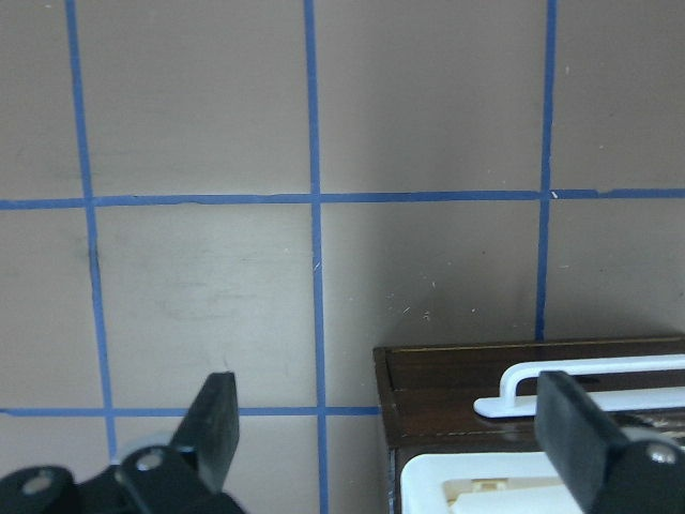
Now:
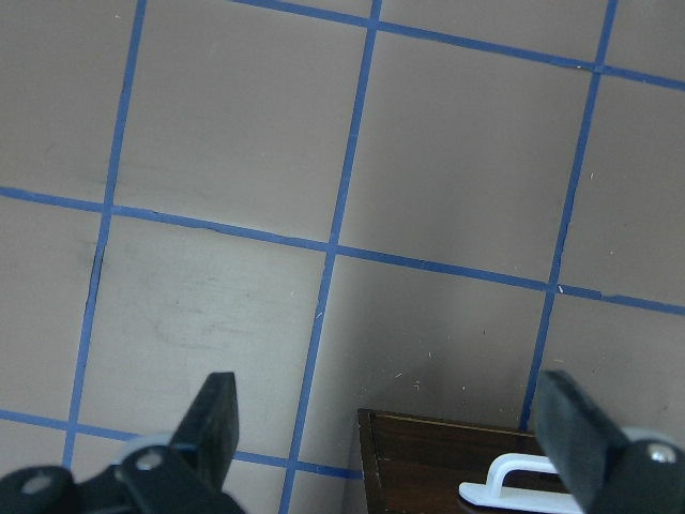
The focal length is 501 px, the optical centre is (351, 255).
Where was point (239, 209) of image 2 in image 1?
[216, 177]
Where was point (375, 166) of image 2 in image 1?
[342, 105]
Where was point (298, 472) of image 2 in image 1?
[328, 417]
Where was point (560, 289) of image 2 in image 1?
[554, 195]
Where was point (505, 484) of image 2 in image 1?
[519, 393]
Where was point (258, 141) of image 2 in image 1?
[220, 104]
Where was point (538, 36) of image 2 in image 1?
out of view
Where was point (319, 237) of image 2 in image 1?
[300, 189]
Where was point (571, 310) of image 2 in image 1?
[568, 213]
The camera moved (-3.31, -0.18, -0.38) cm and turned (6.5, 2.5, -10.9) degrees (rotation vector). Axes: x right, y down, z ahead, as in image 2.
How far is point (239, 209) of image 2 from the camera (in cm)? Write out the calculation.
In image 1: (216, 177)
Lens distortion: small
With the camera's turn undone = (216, 177) rotated by (-6.5, -2.5, 10.9) degrees = (206, 207)
Parallax in x = 206 − 239 = -33 px
Pixels from centre = 206 − 351 = -145 px
Depth = (focal length × move right − pixels from centre × move ahead) / parallax = (501 × (-3.31) − (-145) × (-0.38)) / (-33) = (-1658.31 − 55.1) / (-33) = -1713.41 / (-33) = 51.9 cm
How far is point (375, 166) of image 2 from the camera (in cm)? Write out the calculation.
In image 1: (342, 105)
Lens distortion: small
With the camera's turn undone = (342, 105) rotated by (-6.5, -2.5, 10.9) degrees = (343, 164)
Parallax in x = 343 − 375 = -32 px
Pixels from centre = 343 − 351 = -8 px
Depth = (focal length × move right − pixels from centre × move ahead) / parallax = (501 × (-3.31) − (-8) × (-0.38)) / (-32) = (-1658.31 − 3.04) / (-32) = -1661.35 / (-32) = 51.9 cm
